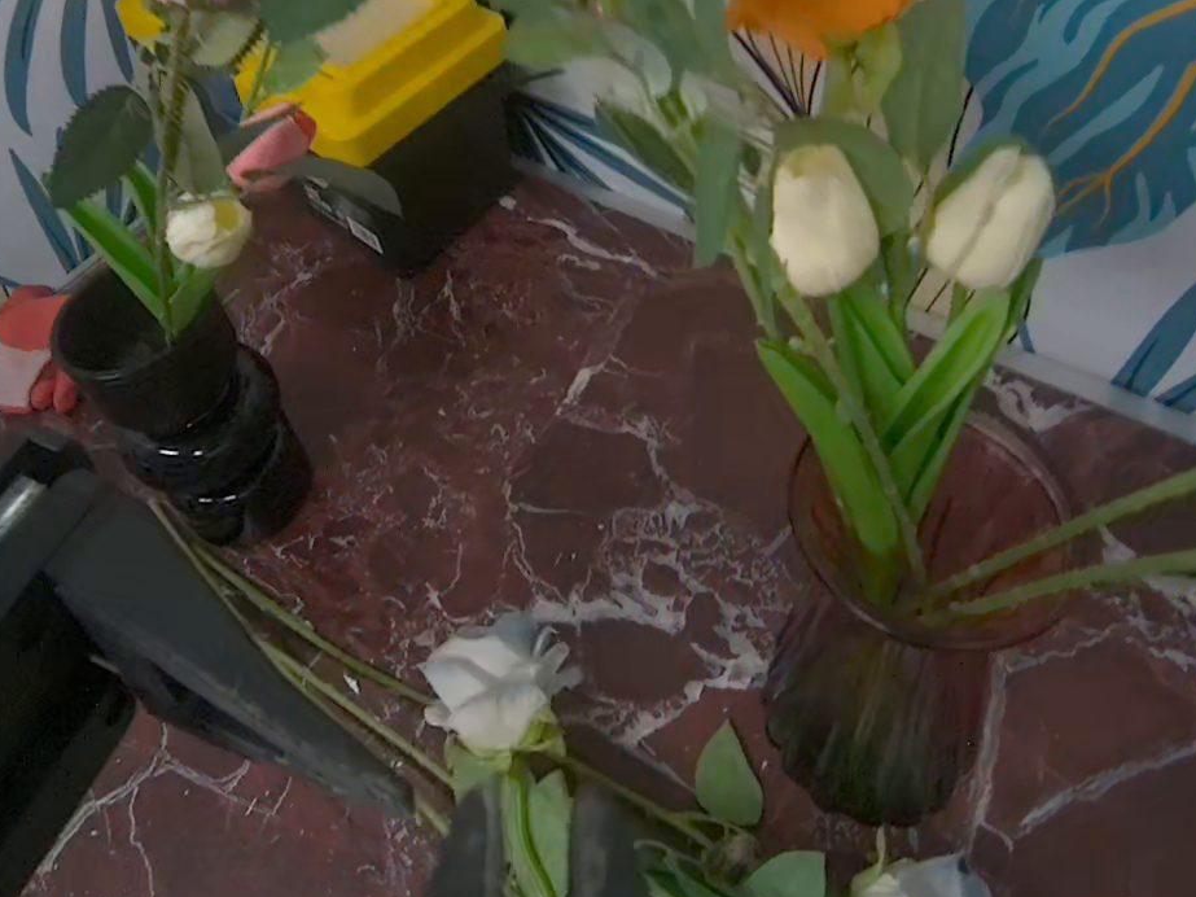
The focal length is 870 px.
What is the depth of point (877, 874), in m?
0.39
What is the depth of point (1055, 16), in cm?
48.6
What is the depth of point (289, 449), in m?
0.60
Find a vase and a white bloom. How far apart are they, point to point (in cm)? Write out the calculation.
Vase: at (849, 733), depth ≈ 39.2 cm
White bloom: at (995, 214), depth ≈ 27.1 cm
Offset in the image plane ≈ 20.2 cm
Depth offset = 39.2 − 27.1 = 12.1 cm
Distance = √(offset in the image plane² + depth offset²) = √(20.2² + 12.1²) = 23.5 cm
